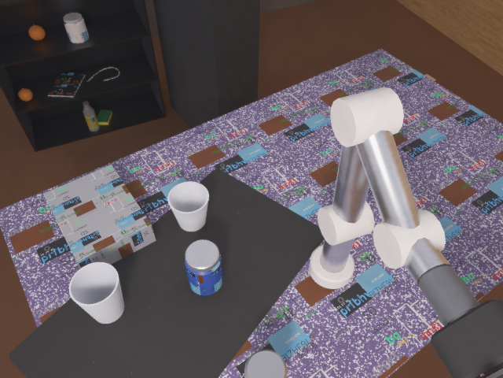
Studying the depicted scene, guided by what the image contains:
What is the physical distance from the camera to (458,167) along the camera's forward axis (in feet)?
3.587

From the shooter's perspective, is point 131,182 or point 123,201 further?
point 131,182

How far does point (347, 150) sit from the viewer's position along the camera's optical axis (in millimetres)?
623

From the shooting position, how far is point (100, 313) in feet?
2.498

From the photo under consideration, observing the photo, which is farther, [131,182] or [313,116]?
[313,116]

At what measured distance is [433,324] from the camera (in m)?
0.818

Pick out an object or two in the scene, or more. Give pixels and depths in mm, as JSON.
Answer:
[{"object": "cup", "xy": [189, 202], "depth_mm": 972}, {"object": "jar", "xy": [203, 267], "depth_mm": 770}]

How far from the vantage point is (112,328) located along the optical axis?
80.5cm

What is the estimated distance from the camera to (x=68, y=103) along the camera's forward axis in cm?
243.2

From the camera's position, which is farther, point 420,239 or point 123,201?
point 123,201

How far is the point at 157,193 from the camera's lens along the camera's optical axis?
1.025 meters

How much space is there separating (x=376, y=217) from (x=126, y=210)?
1.871 feet

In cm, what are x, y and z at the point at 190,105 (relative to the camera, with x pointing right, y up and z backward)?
(-32.4, 44.1, -222.7)

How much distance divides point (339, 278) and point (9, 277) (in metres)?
1.533

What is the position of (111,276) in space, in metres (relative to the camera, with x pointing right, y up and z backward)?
(-0.265, -0.167, -0.796)

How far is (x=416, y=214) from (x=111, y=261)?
617 mm

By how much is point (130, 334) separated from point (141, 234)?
0.664 feet

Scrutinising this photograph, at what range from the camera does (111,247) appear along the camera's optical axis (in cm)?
86.1
